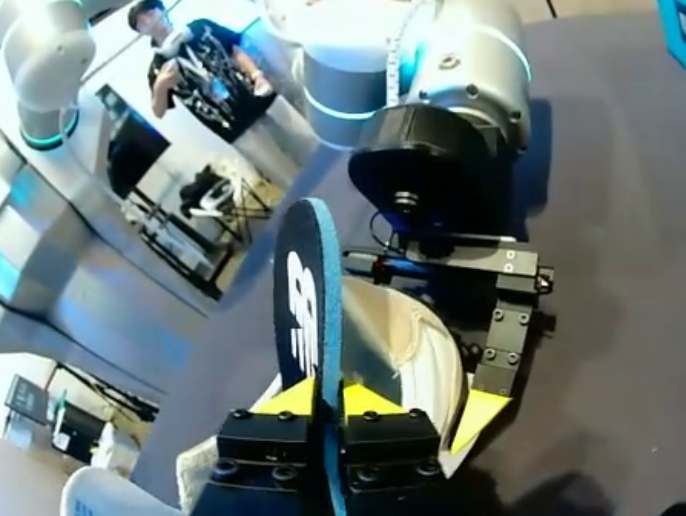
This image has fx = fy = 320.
1. Of pixel (393, 377) and pixel (250, 235), which has the smaller depth?
Pixel (393, 377) is closest.
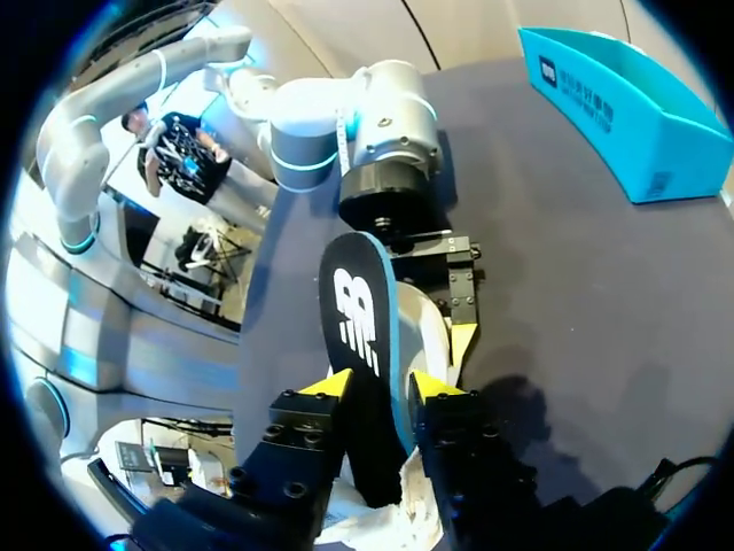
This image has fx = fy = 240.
2. Of pixel (362, 300) and pixel (213, 153), which has the smaller depth?
Pixel (362, 300) is closest.
